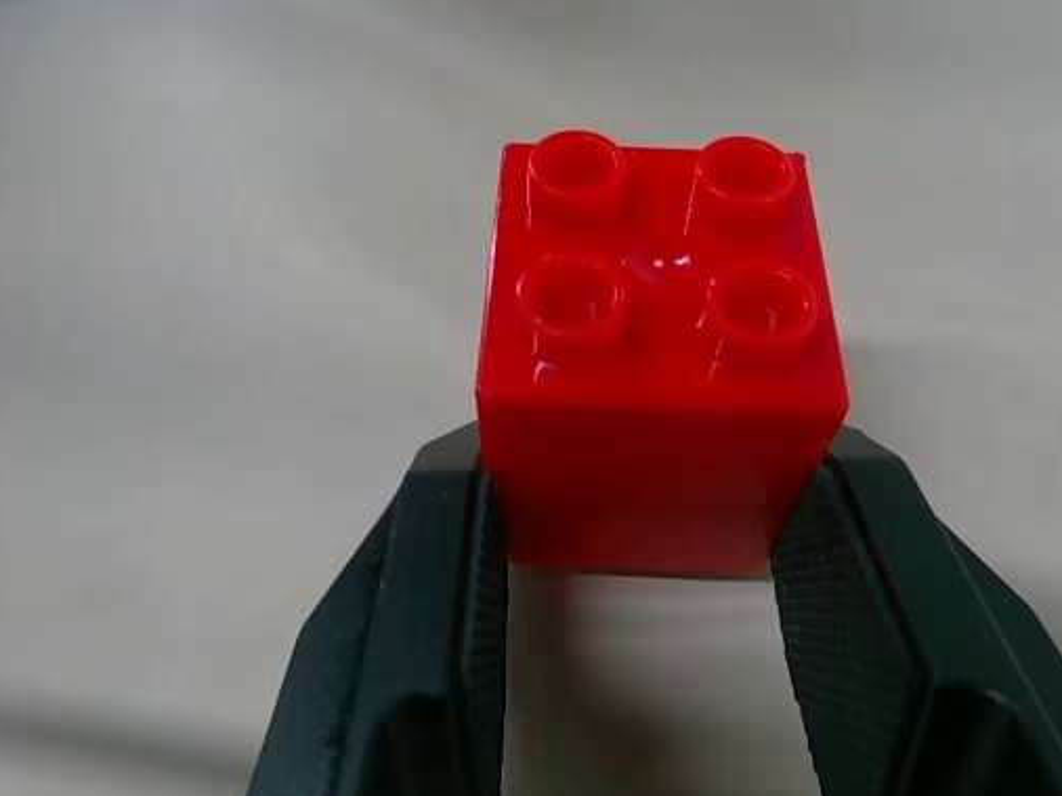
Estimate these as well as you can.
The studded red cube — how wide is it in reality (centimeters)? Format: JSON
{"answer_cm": 3.2}
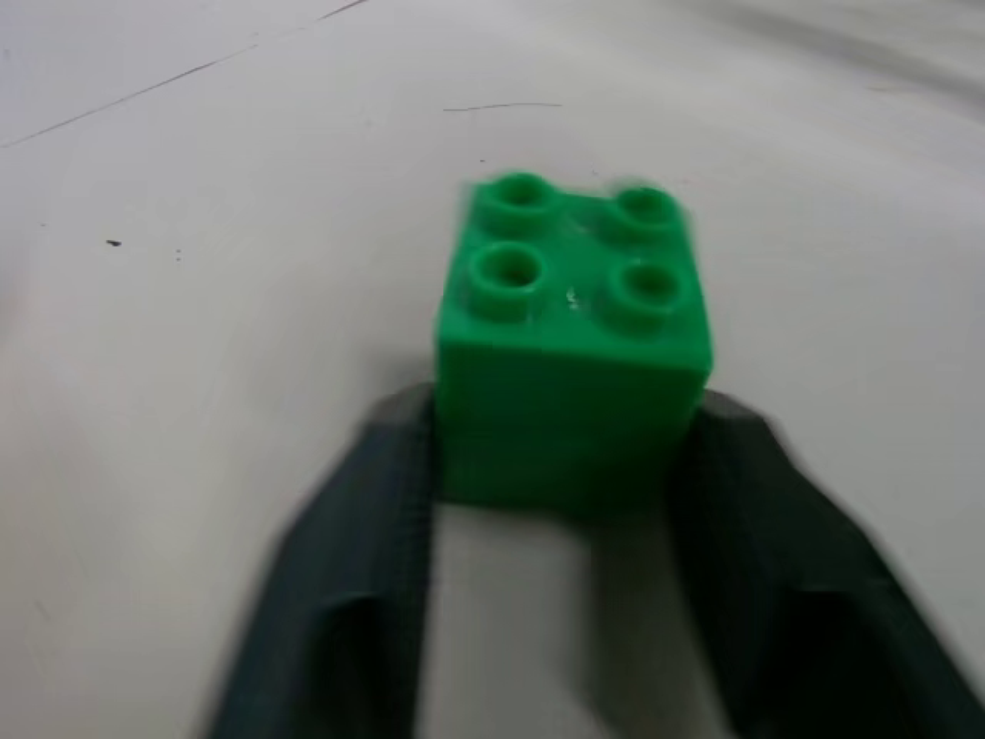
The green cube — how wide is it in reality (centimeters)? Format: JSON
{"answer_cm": 3.3}
